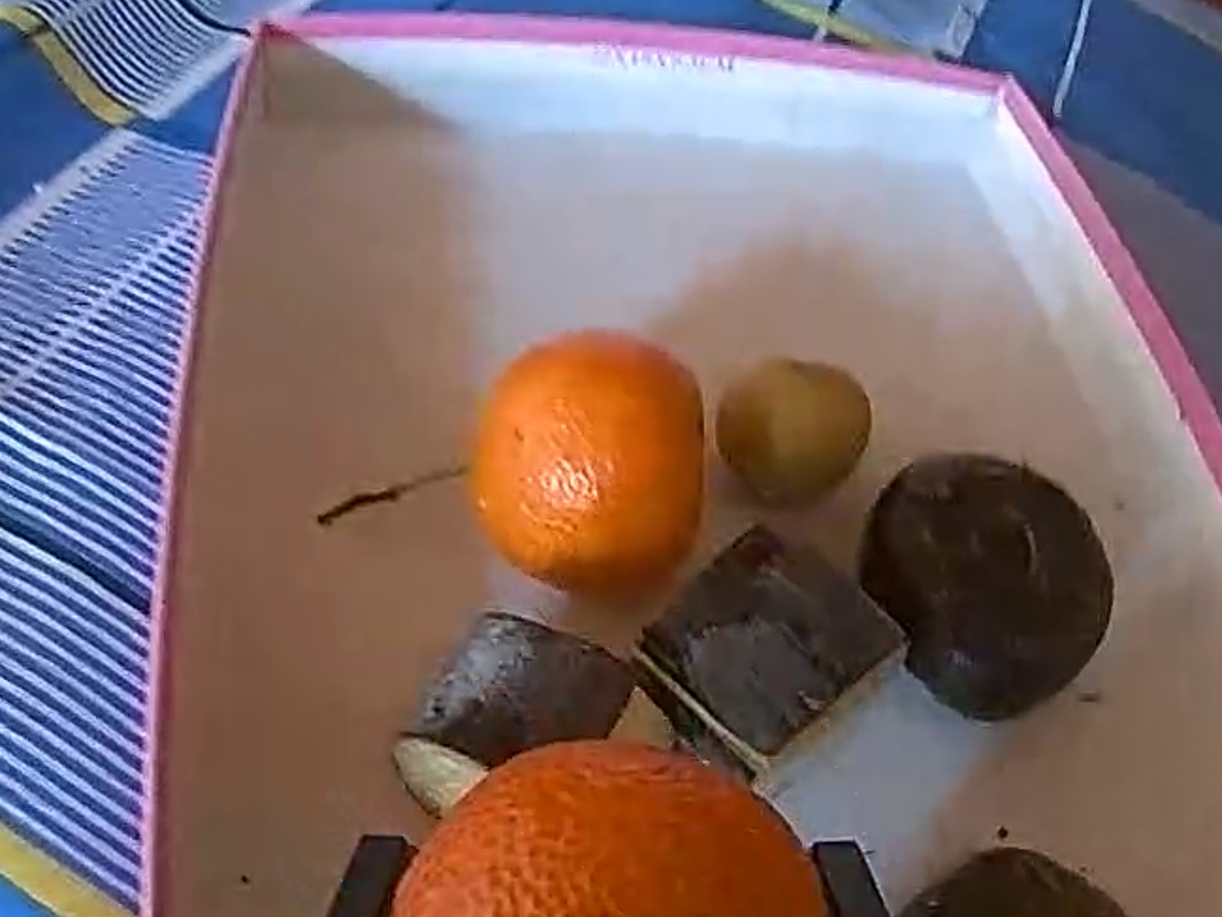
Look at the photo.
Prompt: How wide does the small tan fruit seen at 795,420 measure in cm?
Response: 2.8 cm

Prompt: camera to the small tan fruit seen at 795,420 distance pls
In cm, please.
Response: 19.5 cm

